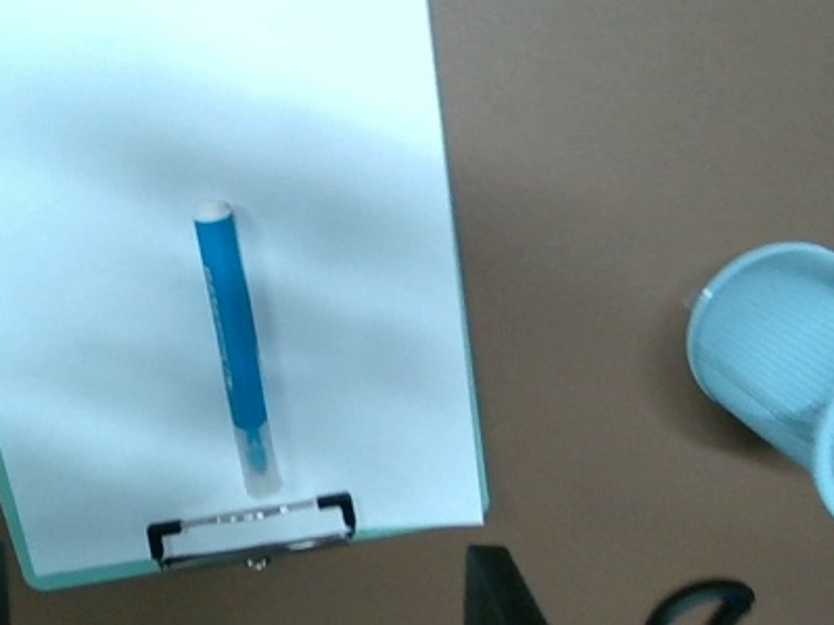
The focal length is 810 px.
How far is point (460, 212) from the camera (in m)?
0.342
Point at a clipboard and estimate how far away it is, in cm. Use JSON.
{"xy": [128, 30], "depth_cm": 31.8}
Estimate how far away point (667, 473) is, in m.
0.376
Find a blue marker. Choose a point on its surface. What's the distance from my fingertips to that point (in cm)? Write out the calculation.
Where the fingertips would meet: pixel (244, 567), depth ≈ 16.4 cm
Blue marker: pixel (216, 228), depth ≈ 32.6 cm
Forward = object depth - fingertip depth = 32.6 - 16.4 = 16.2 cm
Right of the fingertips ≈ -2.2 cm
Down from the fingertips ≈ -7.8 cm
Distance = sqrt(forward^2 + right^2 + down^2) = sqrt(16.2^2 + (-2.2)^2 + (-7.8)^2) = 18.1 cm
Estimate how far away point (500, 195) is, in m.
0.340
